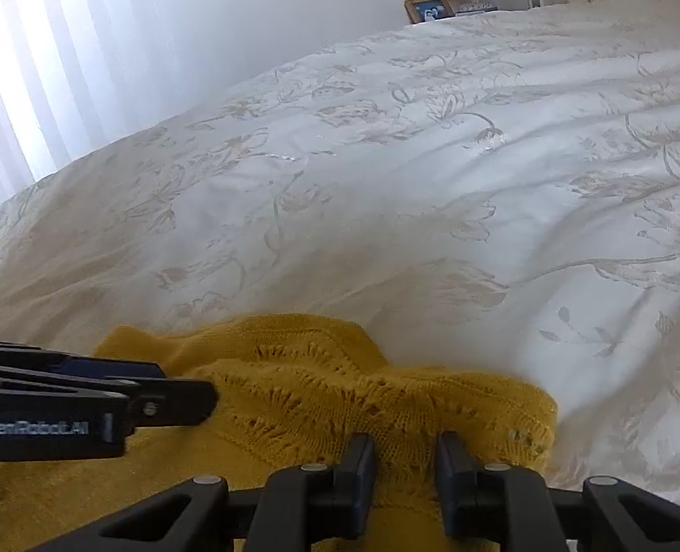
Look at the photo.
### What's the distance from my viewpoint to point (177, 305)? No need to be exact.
29 centimeters.

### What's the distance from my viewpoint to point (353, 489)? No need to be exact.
9 centimeters.

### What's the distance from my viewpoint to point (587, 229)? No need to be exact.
24 centimeters.

